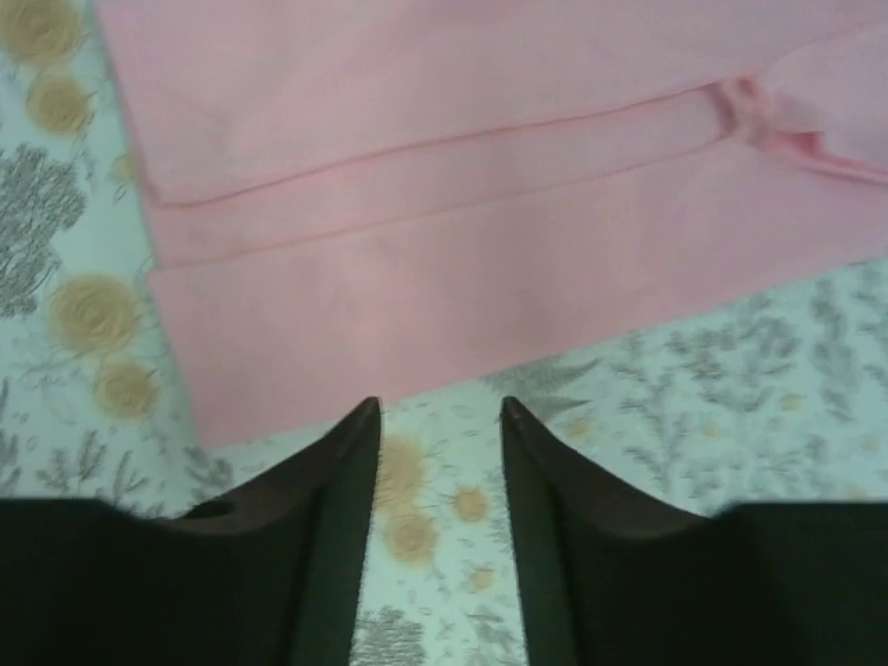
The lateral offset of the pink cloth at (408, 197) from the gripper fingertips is 20mm left.
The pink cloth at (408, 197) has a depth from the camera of 313mm.
